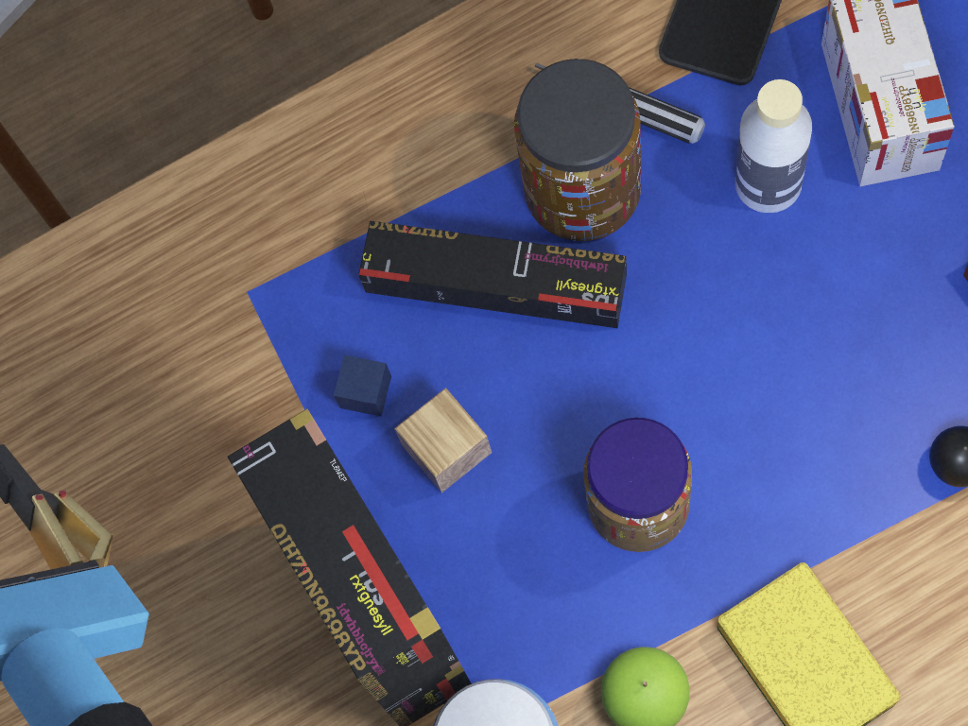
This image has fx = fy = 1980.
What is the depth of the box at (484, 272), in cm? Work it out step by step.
True size ~ 19.1 cm
Edges: (363, 255), (623, 292)
Size in pixels = sqrt((623 - 363)**2 + (292 - 255)**2) = 263 px
Depth = focal length * true size / size in pixels = 1980 * 19.1 / 263 = 143.8 cm
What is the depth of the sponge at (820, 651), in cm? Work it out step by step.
True size ~ 7.6 cm
Edges: (761, 692), (853, 629)
Size in pixels = sqrt((853 - 761)**2 + (692 - 629)**2) = 112 px
Depth = focal length * true size / size in pixels = 1980 * 7.6 / 112 = 134.4 cm
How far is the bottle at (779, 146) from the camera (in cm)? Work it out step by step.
True size ~ 4.8 cm
Edges: (738, 142), (807, 149)
Size in pixels = sqrt((807 - 738)**2 + (149 - 142)**2) = 69 px
Depth = focal length * true size / size in pixels = 1980 * 4.8 / 69 = 137.7 cm
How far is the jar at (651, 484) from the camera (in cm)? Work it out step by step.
True size ~ 7.0 cm
Edges: (584, 484), (690, 484)
Size in pixels = 690 - 584 = 106 px
Depth = focal length * true size / size in pixels = 1980 * 7.0 / 106 = 130.8 cm
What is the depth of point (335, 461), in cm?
120.6
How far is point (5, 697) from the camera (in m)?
1.40
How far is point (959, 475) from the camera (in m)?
1.36
